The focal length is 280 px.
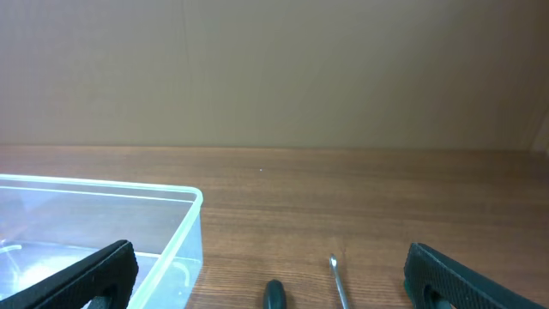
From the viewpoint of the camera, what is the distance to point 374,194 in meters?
0.462

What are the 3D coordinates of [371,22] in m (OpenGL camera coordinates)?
(0.185, 0.244, -0.516)

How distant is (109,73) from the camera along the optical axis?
59.8cm

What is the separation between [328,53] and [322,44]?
2.2 centimetres

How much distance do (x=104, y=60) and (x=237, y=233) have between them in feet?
1.573

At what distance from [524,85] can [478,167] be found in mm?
194

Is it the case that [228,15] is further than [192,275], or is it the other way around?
[228,15]

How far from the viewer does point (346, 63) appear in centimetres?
55.4

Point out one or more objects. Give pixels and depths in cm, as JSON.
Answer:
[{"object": "small metal wrench", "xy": [342, 296], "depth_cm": 29.1}, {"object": "plain brown wall", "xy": [274, 69], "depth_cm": 56.9}, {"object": "black-red screwdriver", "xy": [274, 294], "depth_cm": 28.4}]

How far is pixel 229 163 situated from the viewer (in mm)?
572

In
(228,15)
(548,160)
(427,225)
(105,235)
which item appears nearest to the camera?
(105,235)

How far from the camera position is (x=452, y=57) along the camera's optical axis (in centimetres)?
53.5

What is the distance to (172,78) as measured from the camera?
592 mm

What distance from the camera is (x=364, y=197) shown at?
17.90 inches

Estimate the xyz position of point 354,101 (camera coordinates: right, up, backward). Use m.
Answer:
(0.175, 0.109, -0.588)

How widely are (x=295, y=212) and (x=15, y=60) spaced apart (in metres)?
0.681

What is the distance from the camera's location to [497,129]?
0.593 metres
